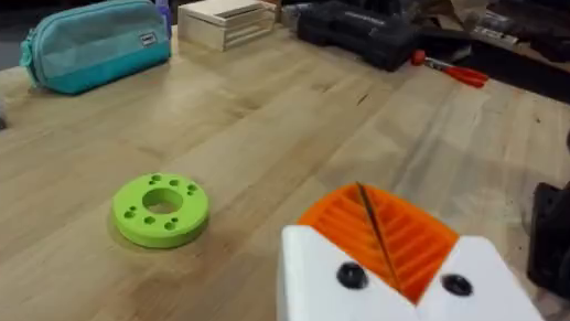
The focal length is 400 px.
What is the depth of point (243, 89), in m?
0.64
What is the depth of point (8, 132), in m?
0.46
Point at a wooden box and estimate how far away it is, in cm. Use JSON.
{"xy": [229, 20], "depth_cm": 74.3}
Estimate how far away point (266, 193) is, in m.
0.45
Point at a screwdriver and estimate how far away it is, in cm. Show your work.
Pixel: (472, 77)
Edge pixels: (413, 55), (485, 82)
Size in the image = sqrt((485 - 413)^2 + (82 - 55)^2) = 77 px
Physical size: about 15.3 cm
Distance from the camera = focal length * physical size / size in the image = 400 * 15.3 / 77 = 79.5 cm
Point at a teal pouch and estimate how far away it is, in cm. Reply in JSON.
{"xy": [95, 43], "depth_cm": 56.6}
